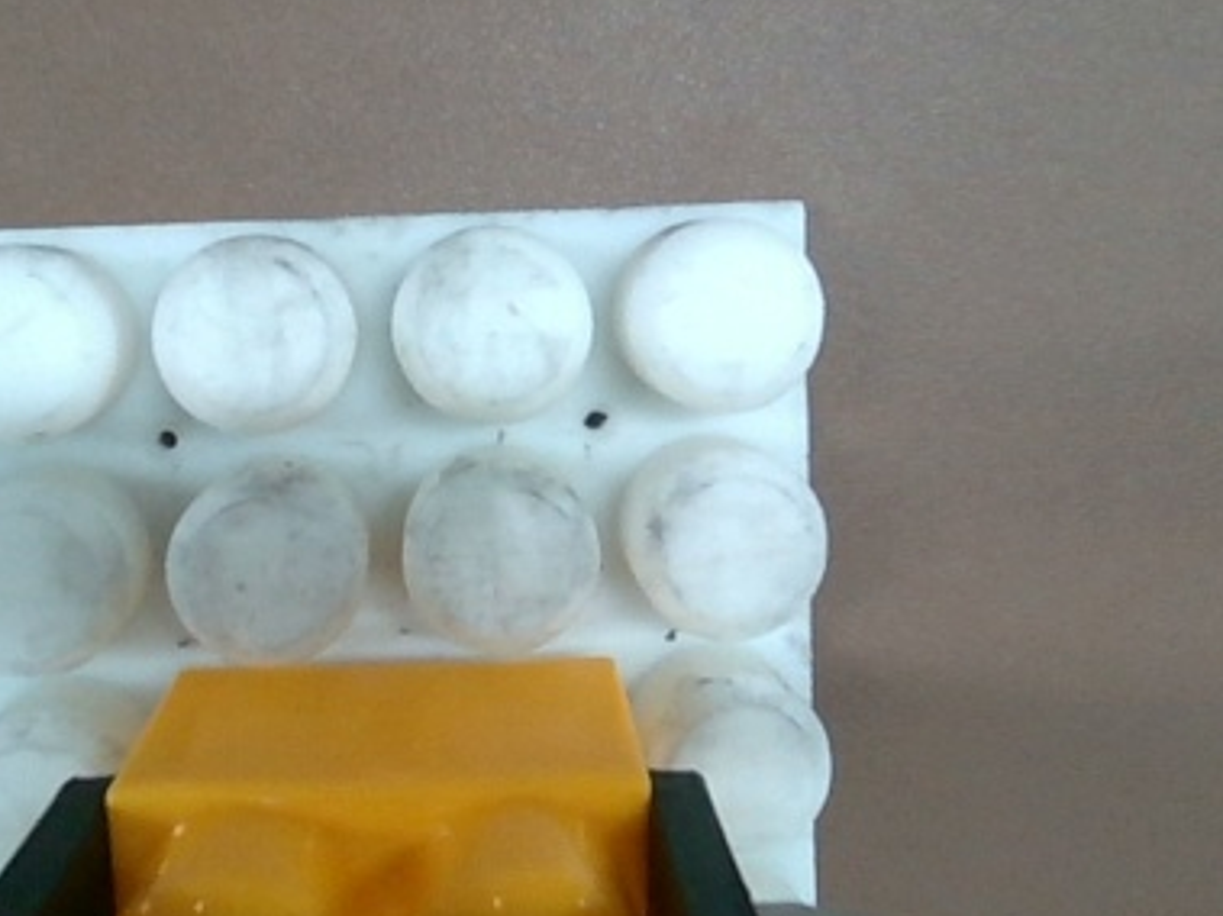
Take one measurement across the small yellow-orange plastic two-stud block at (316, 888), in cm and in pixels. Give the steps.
Actual size ≈ 6.0 cm
Edge pixels: (115, 893), (650, 881)
Size in pixels = √((650 - 115)² + (893 - 881)²) = 535 px
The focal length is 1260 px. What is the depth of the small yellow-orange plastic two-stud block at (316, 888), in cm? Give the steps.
Distance = focal length · actual size / size in pixels = 1260 · 6.0 / 535 = 14.1 cm
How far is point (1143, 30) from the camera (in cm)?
19.1
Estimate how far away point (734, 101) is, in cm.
18.9
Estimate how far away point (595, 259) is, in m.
0.18
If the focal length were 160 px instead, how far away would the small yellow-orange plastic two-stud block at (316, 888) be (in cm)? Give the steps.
Distance = focal length · actual size / size in pixels = 160 · 6.0 / 535 = 1.8 cm
